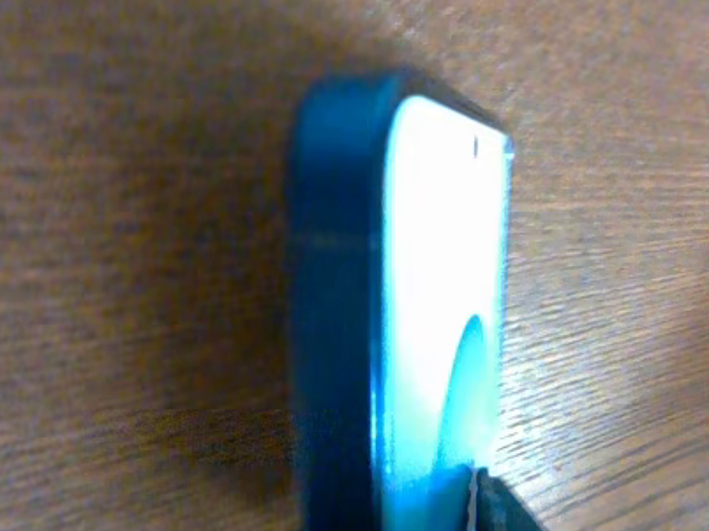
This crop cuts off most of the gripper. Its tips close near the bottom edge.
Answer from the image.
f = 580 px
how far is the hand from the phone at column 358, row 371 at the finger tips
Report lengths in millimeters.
47 mm
